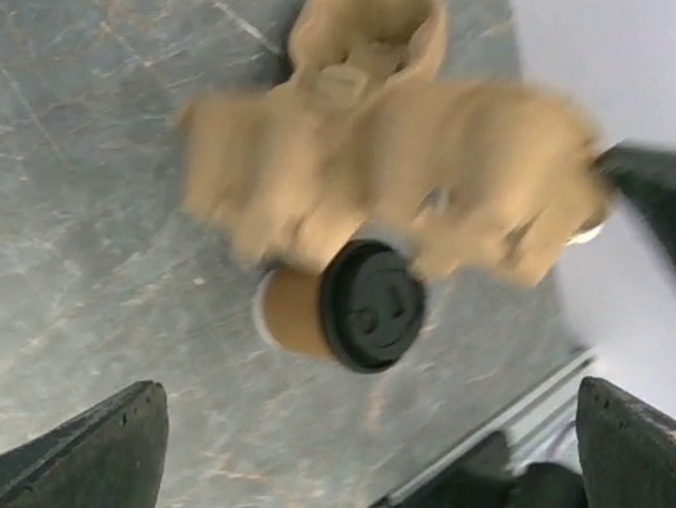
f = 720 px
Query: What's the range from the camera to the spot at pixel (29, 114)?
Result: About 42.3 cm.
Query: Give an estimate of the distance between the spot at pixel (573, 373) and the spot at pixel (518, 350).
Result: About 12.3 cm.
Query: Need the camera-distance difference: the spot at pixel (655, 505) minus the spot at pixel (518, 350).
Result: About -66.3 cm.
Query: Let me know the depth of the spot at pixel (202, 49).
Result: About 50.7 cm.
